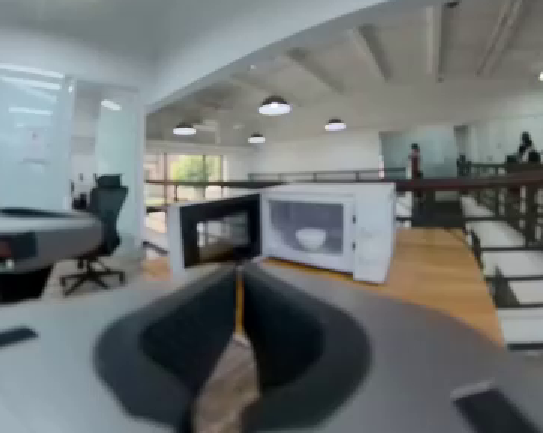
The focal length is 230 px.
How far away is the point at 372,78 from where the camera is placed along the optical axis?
454.9 centimetres

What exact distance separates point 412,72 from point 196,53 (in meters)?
4.778

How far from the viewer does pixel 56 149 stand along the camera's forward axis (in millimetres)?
1978

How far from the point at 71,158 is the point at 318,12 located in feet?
11.522

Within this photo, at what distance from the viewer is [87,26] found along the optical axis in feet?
5.604

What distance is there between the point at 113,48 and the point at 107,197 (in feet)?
7.476

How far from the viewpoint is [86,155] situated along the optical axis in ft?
8.542

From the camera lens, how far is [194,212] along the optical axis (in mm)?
562

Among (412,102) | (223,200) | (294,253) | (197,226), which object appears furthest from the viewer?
(412,102)

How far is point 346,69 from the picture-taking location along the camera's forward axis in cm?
420.5

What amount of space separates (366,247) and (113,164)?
355.6 centimetres

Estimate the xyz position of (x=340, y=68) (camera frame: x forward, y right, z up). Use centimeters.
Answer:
(416.2, 161.8, 310.4)

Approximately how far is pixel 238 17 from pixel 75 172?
3.037m

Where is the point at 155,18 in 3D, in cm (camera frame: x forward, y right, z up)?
(233.3, -177.7, 301.6)

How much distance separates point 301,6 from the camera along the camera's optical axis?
1.258 metres

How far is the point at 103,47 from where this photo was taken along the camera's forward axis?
199.3 cm

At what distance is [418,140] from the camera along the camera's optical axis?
4566mm

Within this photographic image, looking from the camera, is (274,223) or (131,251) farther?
(131,251)

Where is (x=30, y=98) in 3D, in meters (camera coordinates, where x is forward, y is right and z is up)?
(1.537, -2.872, 1.216)

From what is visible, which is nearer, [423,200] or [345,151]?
[423,200]

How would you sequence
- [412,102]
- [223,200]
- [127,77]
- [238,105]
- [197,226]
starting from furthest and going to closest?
1. [238,105]
2. [412,102]
3. [127,77]
4. [223,200]
5. [197,226]

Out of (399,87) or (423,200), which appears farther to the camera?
(399,87)

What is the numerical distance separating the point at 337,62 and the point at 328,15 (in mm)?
3429
